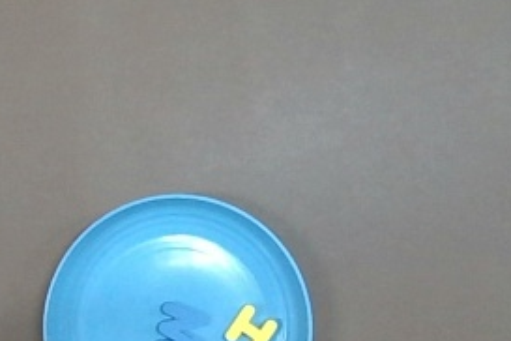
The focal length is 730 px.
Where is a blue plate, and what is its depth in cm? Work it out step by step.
Position in the image: (176, 321)
Edge pixels: (43, 328), (311, 328)
Span in the image = 311 − 43 = 268 px
Physical span ≈ 19.7 cm
Depth = focal length × physical span ÷ span in the image = 730 × 19.7 ÷ 268 = 53.7 cm
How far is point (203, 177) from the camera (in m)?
0.554
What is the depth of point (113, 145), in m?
0.557
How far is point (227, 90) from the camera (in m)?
0.553
